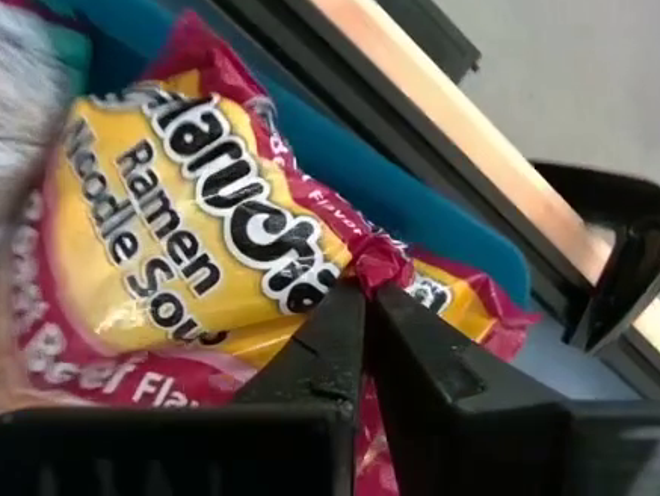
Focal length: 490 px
Input: left/right + up/down from the tool axis to the packet at pixel [186, 244]
Output: 4.0 cm to the left, then 1.5 cm up
Input: Depth estimate for the packet at pixel [186, 244], please.
Output: 10.2 cm
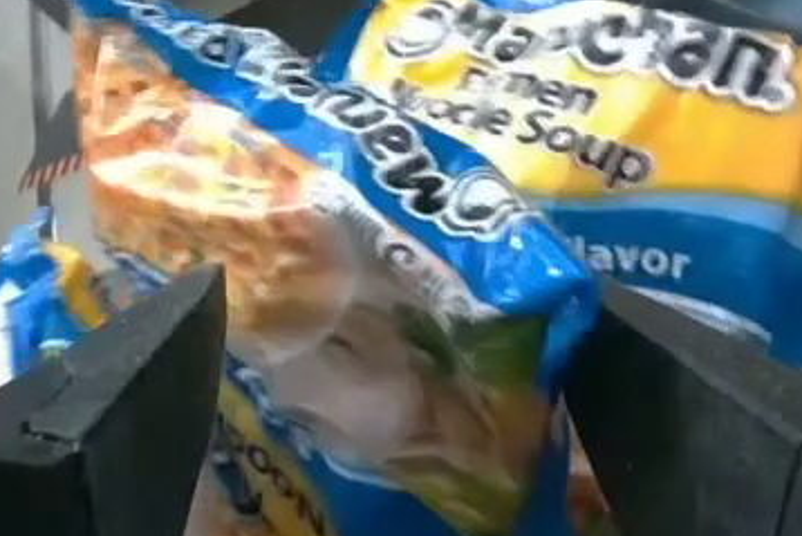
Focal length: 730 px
Input: Depth estimate for the packet at pixel [413, 297], please.
Output: 9.0 cm
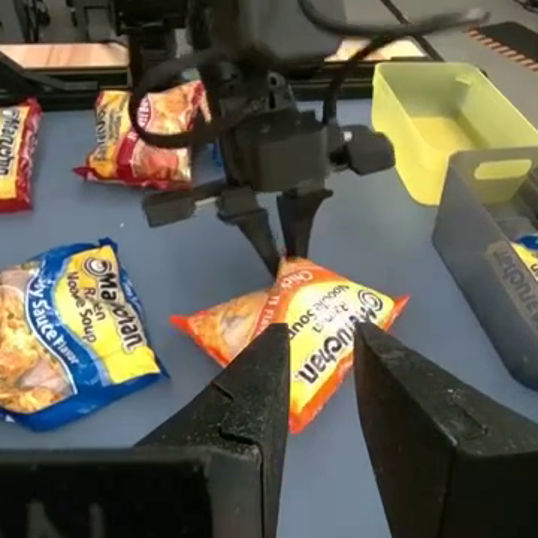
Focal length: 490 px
Input: Depth estimate for the packet at pixel [65, 357], please.
Output: 30.4 cm
